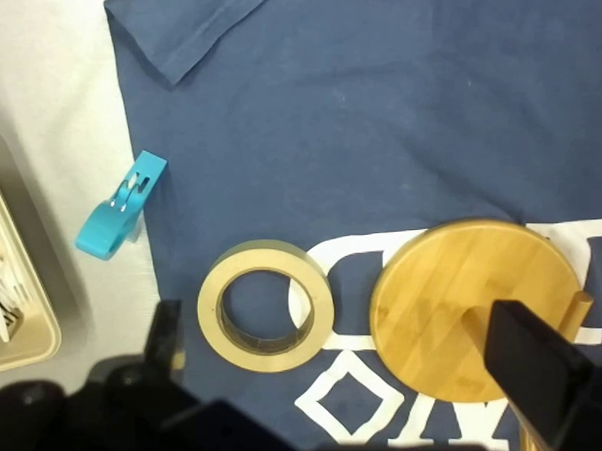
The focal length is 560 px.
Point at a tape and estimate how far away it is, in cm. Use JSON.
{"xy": [210, 307], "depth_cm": 47.5}
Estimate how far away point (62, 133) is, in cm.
46.3
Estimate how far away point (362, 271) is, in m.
0.470
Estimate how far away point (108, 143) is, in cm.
46.1
